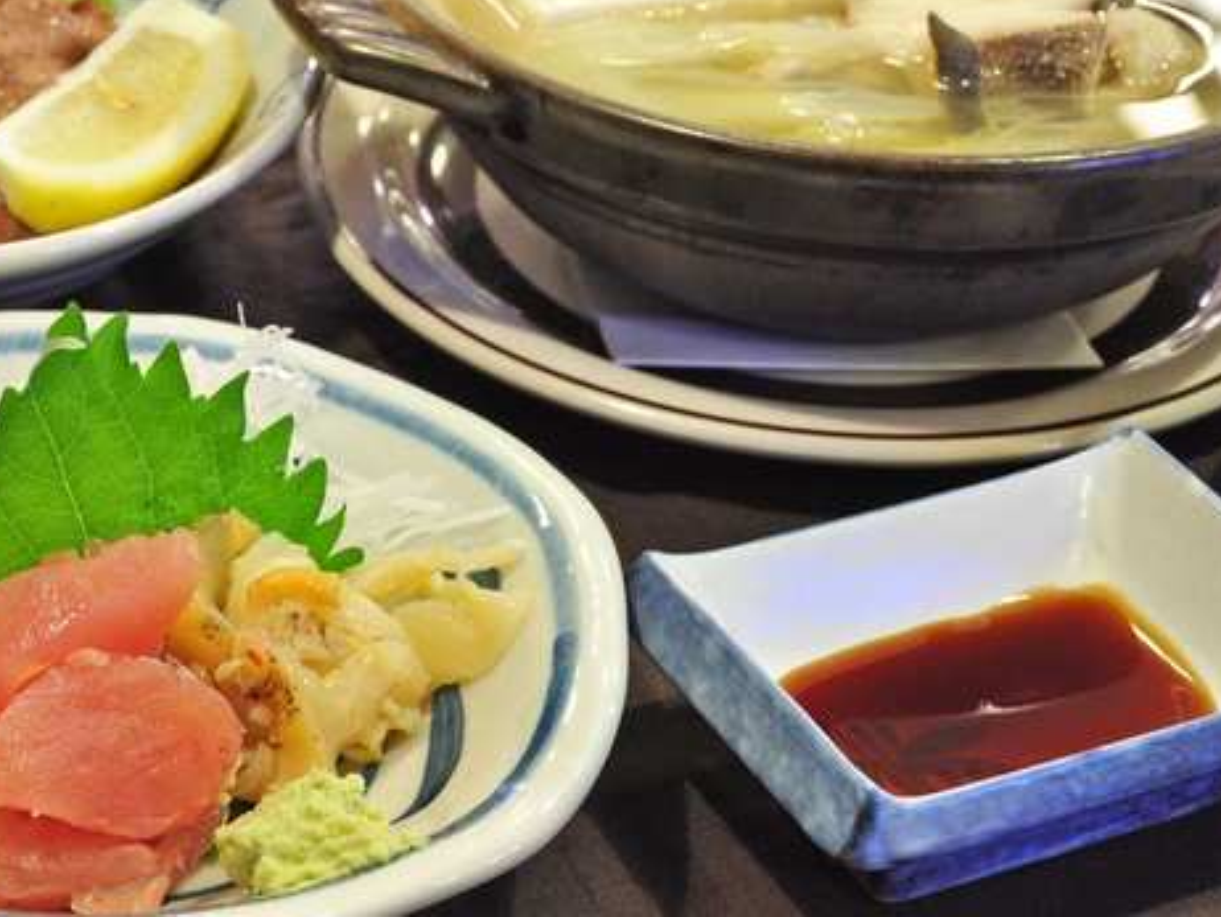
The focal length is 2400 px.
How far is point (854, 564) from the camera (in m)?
0.389
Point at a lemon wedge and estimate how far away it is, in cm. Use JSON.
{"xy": [122, 117], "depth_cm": 47.1}
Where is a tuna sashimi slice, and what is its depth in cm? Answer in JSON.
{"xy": [54, 624], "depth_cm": 34.1}
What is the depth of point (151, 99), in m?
0.477
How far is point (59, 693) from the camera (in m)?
0.337
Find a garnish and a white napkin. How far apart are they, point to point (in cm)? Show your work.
Garnish: at (114, 469), depth ≈ 36.3 cm
White napkin: at (757, 350), depth ≈ 43.6 cm
Offset across the image ≈ 11.1 cm
Depth offset = 43.6 - 36.3 = 7.3 cm
Distance = √(offset across the image² + depth offset²) = √(11.1² + 7.3²) = 13.3 cm
